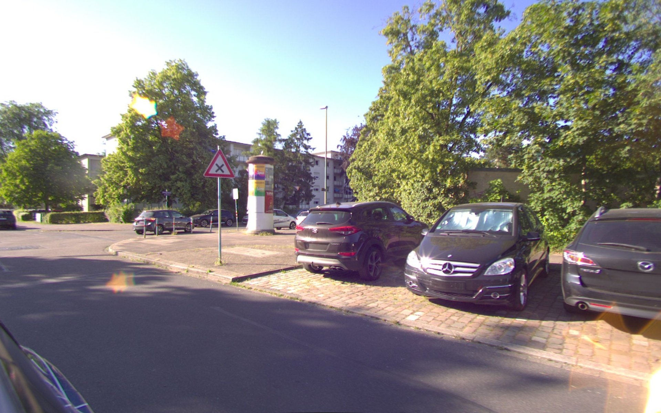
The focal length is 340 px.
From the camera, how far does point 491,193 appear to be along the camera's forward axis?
446 inches

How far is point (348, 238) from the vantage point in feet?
22.4

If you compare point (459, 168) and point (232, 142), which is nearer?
point (459, 168)

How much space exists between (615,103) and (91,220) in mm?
41280

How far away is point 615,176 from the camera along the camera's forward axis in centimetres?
897

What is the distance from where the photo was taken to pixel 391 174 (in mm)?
16401

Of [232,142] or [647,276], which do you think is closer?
[647,276]

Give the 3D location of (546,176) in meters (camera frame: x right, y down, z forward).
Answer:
(6.35, -0.79, 9.84)

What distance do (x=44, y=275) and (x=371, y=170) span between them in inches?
514

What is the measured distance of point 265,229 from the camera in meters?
18.4

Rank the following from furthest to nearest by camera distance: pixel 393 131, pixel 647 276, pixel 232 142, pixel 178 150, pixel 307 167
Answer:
pixel 307 167, pixel 232 142, pixel 178 150, pixel 393 131, pixel 647 276

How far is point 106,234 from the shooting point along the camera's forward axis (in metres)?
21.4

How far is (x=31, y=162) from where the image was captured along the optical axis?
41.0 metres

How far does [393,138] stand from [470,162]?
3315mm

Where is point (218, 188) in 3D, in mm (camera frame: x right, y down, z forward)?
(-11781, -1804, 37889)

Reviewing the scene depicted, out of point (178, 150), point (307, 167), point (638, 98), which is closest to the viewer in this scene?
point (638, 98)

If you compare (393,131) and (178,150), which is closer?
(393,131)

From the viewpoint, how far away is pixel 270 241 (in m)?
14.8

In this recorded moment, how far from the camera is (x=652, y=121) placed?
25.8 feet

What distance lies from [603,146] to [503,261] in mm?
6176

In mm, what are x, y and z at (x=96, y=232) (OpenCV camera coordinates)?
(-15187, 1771, 22781)

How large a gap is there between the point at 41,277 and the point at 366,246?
7.28m

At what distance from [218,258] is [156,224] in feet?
43.1
